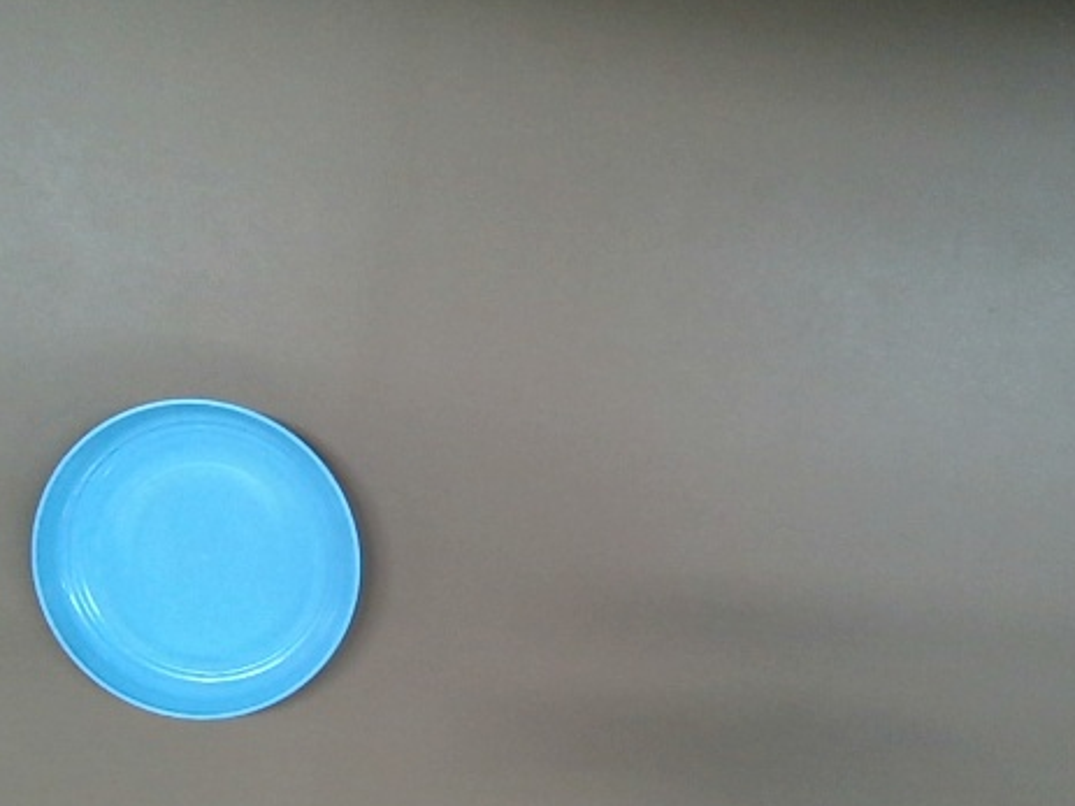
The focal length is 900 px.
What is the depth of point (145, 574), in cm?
56.4
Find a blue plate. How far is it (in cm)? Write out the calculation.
Pixel: (193, 540)
Edge pixels: (33, 559), (358, 559)
Apparent span = 358 − 33 = 325 px
Real span ≈ 19.9 cm
Distance from the camera = focal length × real span / apparent span = 900 × 19.9 / 325 = 55.1 cm
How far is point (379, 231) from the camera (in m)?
0.541
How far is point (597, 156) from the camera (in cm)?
53.8
